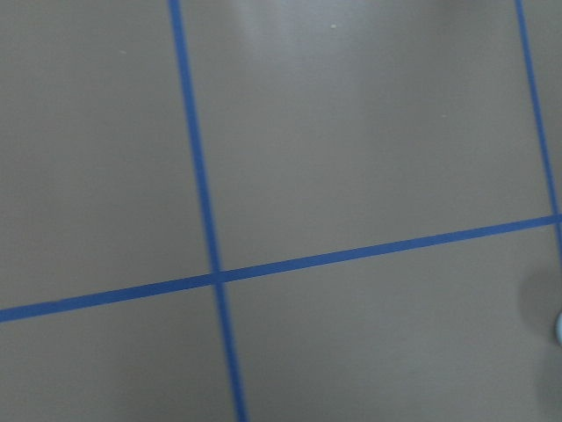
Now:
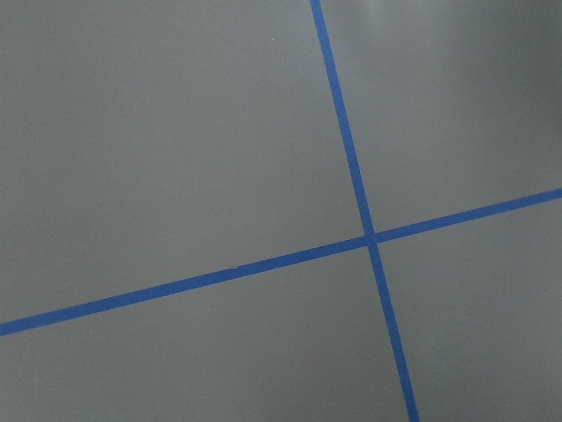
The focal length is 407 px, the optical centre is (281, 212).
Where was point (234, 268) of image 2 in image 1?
[55, 301]
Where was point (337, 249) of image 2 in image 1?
[177, 286]
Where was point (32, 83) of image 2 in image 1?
out of view
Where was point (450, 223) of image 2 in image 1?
[308, 266]
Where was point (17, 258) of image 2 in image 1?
out of view
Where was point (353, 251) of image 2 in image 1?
[195, 290]
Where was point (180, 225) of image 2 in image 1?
out of view
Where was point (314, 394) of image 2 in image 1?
out of view
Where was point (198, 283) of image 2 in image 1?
out of view
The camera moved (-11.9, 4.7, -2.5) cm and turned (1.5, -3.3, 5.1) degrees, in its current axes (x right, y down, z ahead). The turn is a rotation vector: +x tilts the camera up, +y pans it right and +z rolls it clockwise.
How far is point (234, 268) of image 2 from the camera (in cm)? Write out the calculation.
Match in image 1: (55, 301)
Lens distortion: small
Without the rotation = (55, 301) rotated by (-1.5, 3.3, -5.1) degrees = (92, 328)
Disparity in x = 92 − 234 = -142 px
Pixels from centre = 92 − 281 = -189 px
Depth = (focal length × move right − pixels from centre × move ahead) / disparity = (407 × (-11.9) − (-189) × (-2.5)) / (-142) = (-4843.3 − 472.5) / (-142) = -5315.8 / (-142) = 37.4 cm
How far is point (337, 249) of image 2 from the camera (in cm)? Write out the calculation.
Match in image 1: (177, 286)
Lens distortion: small
Without the rotation = (177, 286) rotated by (-1.5, 3.3, -5.1) degrees = (208, 304)
Disparity in x = 208 − 337 = -129 px
Pixels from centre = 208 − 281 = -73 px
Depth = (focal length × move right − pixels from centre × move ahead) / disparity = (407 × (-11.9) − (-73) × (-2.5)) / (-129) = (-4843.3 − 182.5) / (-129) = -5025.8 / (-129) = 39.0 cm
